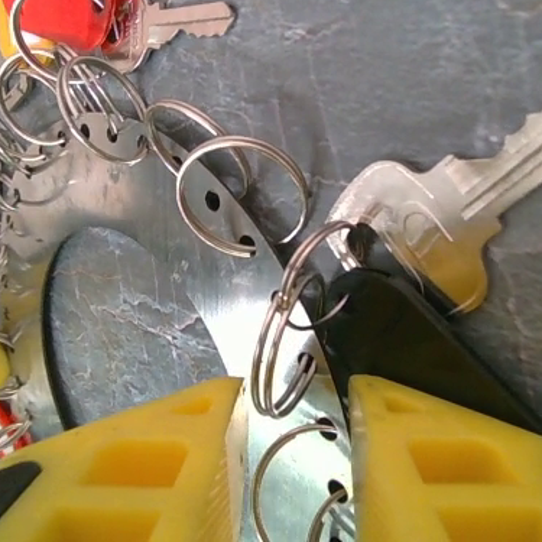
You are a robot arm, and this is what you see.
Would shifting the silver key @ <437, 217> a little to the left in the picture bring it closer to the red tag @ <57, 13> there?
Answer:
Yes.
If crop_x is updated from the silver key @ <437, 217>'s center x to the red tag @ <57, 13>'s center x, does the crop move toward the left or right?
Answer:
Left.
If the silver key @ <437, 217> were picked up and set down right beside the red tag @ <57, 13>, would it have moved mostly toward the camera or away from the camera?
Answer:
Away from the camera.
